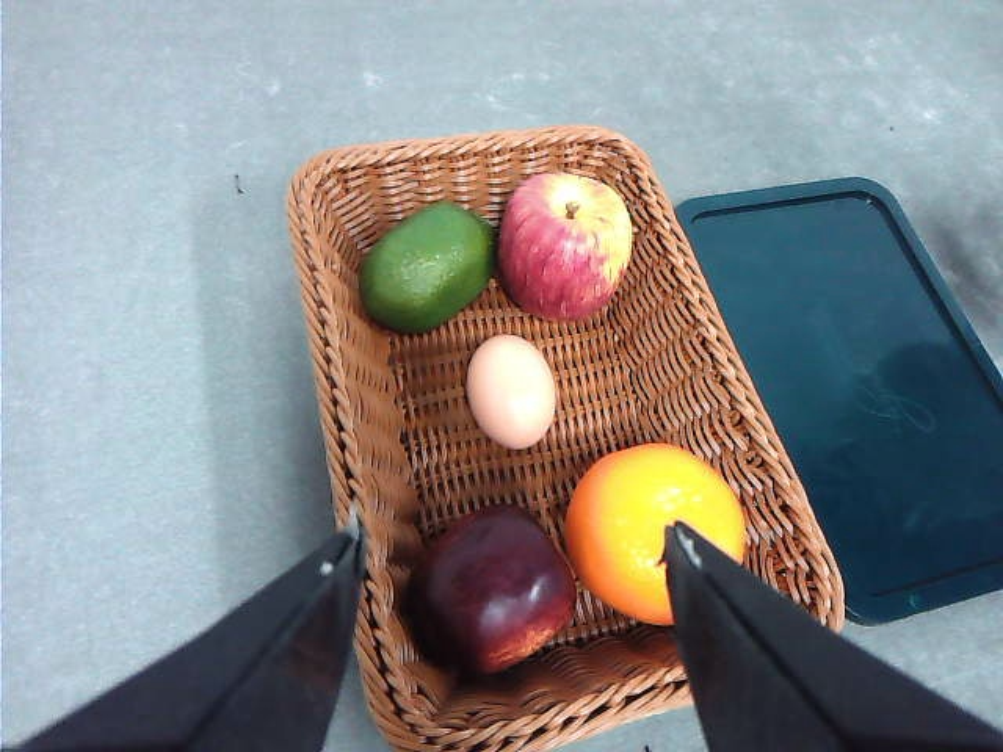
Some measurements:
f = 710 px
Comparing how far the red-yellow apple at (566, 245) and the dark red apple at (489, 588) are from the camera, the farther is the red-yellow apple.
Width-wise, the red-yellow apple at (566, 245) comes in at 69 millimeters.
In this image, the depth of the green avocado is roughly 352 millimeters.
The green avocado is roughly 53 millimeters across.
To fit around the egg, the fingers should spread 44 millimeters.
